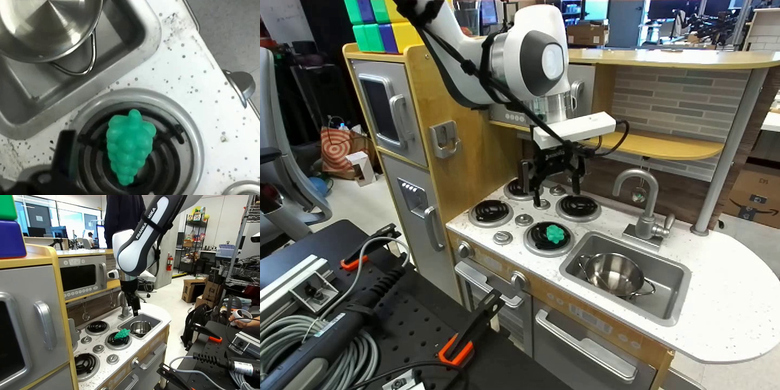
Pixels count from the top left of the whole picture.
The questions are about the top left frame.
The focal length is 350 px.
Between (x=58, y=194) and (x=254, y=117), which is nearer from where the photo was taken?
(x=58, y=194)

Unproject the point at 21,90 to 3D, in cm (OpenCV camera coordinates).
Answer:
(-11.8, -0.7, 37.0)

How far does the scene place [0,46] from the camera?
1.088ft

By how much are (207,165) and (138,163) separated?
0.086 m

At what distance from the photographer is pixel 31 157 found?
0.341 m

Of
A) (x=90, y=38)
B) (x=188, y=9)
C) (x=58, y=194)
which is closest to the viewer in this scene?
(x=58, y=194)

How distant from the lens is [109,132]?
272 mm

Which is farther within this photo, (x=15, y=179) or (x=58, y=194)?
(x=15, y=179)

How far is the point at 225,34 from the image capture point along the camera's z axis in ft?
2.870

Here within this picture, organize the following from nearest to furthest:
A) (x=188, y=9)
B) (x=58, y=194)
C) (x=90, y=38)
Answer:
(x=58, y=194) < (x=188, y=9) < (x=90, y=38)

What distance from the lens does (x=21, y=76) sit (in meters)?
0.374

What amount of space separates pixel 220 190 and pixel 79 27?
205 mm

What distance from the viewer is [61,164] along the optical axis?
123 millimetres

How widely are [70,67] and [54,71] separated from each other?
2.7 cm

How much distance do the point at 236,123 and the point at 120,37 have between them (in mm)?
136

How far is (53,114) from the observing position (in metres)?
0.331

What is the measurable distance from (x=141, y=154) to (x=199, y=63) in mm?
105

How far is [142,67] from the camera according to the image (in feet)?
1.058

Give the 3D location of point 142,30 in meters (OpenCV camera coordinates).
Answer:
(0.012, -0.061, 0.317)

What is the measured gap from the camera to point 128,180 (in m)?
0.298

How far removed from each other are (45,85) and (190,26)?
0.540 feet

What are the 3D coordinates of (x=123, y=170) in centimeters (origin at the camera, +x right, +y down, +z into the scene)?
(-0.5, 5.9, 28.4)
